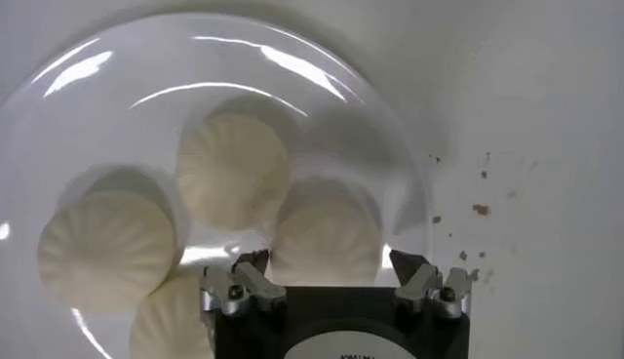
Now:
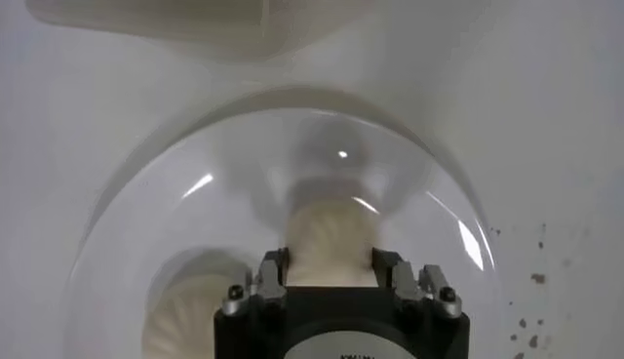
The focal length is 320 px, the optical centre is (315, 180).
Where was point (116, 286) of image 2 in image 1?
[18, 199]
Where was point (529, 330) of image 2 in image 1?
[470, 262]
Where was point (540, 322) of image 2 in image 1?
[482, 255]
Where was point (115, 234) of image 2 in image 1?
[11, 142]
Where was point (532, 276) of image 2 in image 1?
[474, 207]
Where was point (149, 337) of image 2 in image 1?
[43, 244]
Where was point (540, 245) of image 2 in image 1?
[483, 174]
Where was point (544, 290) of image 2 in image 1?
[486, 221]
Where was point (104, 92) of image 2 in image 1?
out of view
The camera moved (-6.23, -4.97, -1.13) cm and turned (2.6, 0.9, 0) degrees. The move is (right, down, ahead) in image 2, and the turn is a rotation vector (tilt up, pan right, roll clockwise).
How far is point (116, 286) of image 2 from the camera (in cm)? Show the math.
Same point in image 1: (18, 199)
Lens distortion: small
Corrected for the turn = (18, 199) rotated by (-2.6, -0.9, 0) degrees = (7, 214)
Parallax in x = 7 - 116 = -109 px
Pixels from centre = 7 - 315 = -308 px
Depth = (focal length · move right - pixels from centre · move ahead) / parallax = (320 · (-6.23) - (-308) · (-1.13)) / (-109) = (-1993.6 - 348.04) / (-109) = -2341.64 / (-109) = 21.5 cm
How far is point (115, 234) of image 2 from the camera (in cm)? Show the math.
Same point in image 1: (11, 142)
Lens distortion: small
Corrected for the turn = (11, 142) rotated by (-2.6, -0.9, 0) degrees = (3, 156)
Parallax in x = 3 - 115 = -112 px
Pixels from centre = 3 - 315 = -312 px
Depth = (focal length · move right - pixels from centre · move ahead) / parallax = (320 · (-6.23) - (-312) · (-1.13)) / (-112) = (-1993.6 - 352.56) / (-112) = -2346.16 / (-112) = 20.9 cm
